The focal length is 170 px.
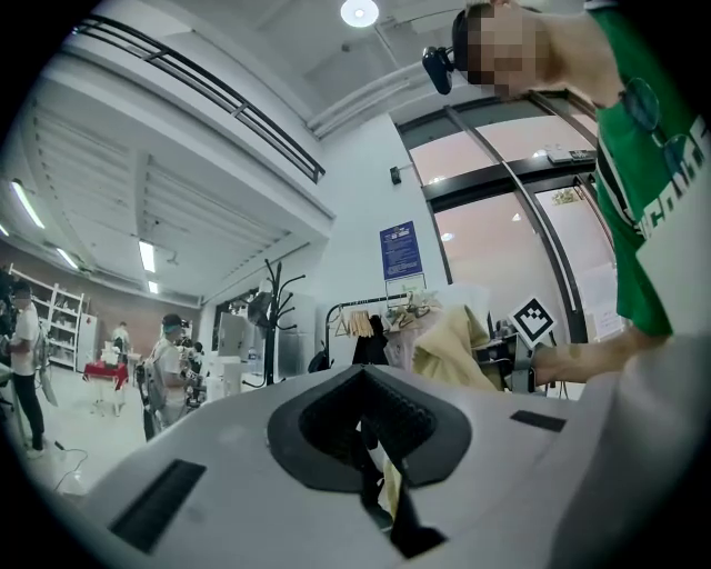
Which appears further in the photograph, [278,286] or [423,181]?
[423,181]

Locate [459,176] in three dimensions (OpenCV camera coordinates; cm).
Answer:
(103.3, -110.9, 139.4)

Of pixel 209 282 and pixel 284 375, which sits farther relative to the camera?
pixel 209 282

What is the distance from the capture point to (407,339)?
1.002 metres

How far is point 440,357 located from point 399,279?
3.288ft

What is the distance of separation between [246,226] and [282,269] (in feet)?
2.390

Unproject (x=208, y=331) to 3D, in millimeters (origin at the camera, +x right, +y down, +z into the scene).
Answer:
(-4095, 1301, 3590)

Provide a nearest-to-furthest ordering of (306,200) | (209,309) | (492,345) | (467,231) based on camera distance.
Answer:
(492,345), (467,231), (306,200), (209,309)

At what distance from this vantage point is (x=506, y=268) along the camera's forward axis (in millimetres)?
1117

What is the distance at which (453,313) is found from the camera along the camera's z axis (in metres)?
0.256

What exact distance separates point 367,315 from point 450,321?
0.823m

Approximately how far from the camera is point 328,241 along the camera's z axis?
1.787 meters

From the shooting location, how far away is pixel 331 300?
154.0cm

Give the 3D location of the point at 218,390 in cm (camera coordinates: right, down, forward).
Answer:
(-226.8, 172.7, 197.0)

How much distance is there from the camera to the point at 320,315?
156.5 cm

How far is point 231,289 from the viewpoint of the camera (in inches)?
121.72

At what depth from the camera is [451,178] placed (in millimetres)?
1437

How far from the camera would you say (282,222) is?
1.486 meters

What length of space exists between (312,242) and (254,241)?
3.322ft

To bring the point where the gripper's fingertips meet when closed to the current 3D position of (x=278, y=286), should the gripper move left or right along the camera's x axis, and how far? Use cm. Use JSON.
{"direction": "left", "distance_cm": 48.6}

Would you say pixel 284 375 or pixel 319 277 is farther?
pixel 319 277

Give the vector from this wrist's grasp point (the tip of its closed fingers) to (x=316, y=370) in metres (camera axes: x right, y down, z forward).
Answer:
(-0.288, 0.519, 0.910)

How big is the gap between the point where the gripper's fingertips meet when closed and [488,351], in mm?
241

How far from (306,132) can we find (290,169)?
73.78 inches

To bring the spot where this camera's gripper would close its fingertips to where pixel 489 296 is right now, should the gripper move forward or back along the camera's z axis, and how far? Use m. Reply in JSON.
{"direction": "forward", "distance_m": 0.662}

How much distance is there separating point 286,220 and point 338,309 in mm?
985

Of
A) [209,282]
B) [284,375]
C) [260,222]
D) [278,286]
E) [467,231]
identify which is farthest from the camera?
[209,282]
